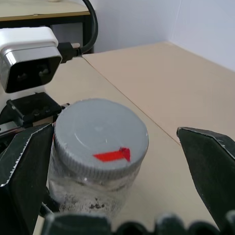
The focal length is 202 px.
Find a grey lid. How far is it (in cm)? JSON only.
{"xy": [100, 135], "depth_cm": 9.3}
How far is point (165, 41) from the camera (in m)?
0.79
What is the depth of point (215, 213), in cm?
7.4
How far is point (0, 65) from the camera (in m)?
0.14
